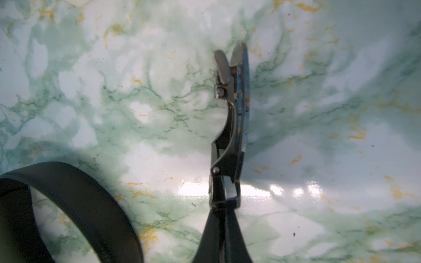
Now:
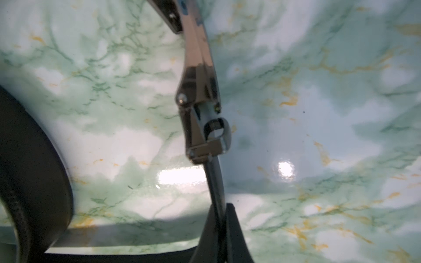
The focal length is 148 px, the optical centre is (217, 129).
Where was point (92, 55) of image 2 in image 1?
[177, 93]
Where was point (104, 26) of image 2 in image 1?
[191, 72]
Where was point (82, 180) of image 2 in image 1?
[152, 194]
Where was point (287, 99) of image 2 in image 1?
[355, 133]
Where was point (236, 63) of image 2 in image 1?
[305, 101]
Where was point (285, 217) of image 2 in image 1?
[349, 250]
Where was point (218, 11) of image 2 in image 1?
[291, 59]
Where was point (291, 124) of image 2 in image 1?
[359, 157]
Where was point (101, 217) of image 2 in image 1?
[162, 229]
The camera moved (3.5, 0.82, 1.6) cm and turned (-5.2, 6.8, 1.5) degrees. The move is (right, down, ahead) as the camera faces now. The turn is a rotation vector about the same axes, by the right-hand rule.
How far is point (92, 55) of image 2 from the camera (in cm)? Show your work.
Same point in image 1: (177, 93)
Lens distortion: small, but non-square pixels can throw off triangulation
Estimated depth ≈ 9.6 cm
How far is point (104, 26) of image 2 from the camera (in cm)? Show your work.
Same point in image 1: (191, 72)
Lens distortion: small, but non-square pixels can throw off triangulation
Estimated depth ≈ 9.0 cm
